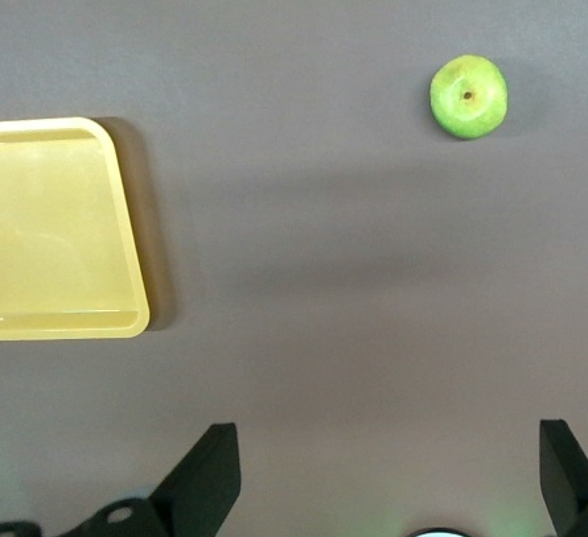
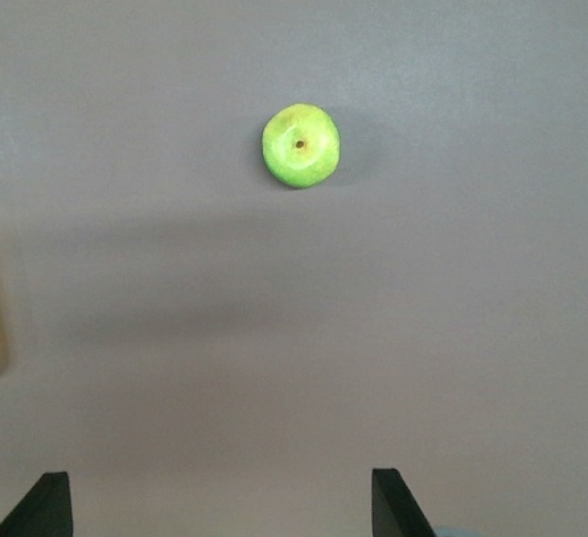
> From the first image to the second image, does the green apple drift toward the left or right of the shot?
Left.
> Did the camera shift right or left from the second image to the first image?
Left.
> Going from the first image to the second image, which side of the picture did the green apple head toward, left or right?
Left.
